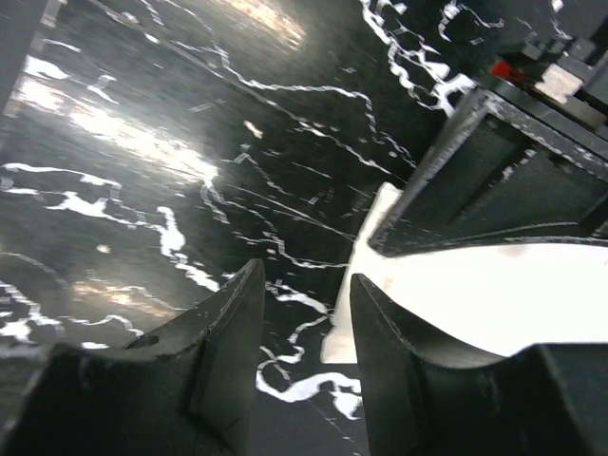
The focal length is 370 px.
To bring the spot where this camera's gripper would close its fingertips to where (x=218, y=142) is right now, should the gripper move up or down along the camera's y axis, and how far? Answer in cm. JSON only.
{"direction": "up", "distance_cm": 5.9}

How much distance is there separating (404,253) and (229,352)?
0.102 m

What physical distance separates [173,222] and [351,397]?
13.4 centimetres

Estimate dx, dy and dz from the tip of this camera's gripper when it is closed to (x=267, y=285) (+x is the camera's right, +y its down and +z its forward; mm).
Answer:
(-18, 7, 35)

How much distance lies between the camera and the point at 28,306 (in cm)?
16.5

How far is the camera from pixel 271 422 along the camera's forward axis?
0.655 feet

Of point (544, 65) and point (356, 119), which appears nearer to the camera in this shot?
point (544, 65)

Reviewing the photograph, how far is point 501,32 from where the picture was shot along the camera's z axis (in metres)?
0.181

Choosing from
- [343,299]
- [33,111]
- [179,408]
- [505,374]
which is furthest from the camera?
[343,299]

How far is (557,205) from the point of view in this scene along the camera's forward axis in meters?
0.135

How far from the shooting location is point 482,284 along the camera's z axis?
0.671 feet

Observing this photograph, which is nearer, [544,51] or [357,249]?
[544,51]

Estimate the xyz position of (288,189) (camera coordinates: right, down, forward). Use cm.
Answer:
(-0.9, -2.0, 17.7)

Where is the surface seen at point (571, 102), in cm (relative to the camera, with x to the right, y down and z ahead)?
(7.8, -3.8, 10.8)

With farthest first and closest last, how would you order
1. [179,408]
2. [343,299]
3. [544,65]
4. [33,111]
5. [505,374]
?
[343,299] > [33,111] > [544,65] > [179,408] > [505,374]

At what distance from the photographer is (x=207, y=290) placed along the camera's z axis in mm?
179

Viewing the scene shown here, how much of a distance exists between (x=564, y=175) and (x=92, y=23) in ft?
0.619

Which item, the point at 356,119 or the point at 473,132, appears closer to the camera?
the point at 473,132

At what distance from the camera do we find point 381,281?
0.633 ft

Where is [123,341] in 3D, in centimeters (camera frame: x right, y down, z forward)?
(-8.8, 5.2, 17.6)

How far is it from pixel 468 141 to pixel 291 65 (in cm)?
8.5

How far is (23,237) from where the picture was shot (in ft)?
0.524

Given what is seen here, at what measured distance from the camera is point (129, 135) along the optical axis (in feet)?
0.523

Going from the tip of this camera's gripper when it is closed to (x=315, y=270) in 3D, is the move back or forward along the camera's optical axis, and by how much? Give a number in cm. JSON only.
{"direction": "forward", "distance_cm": 3.8}

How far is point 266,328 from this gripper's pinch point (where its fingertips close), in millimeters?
53

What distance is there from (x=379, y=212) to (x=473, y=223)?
4.9 centimetres

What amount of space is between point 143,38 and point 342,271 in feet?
0.450
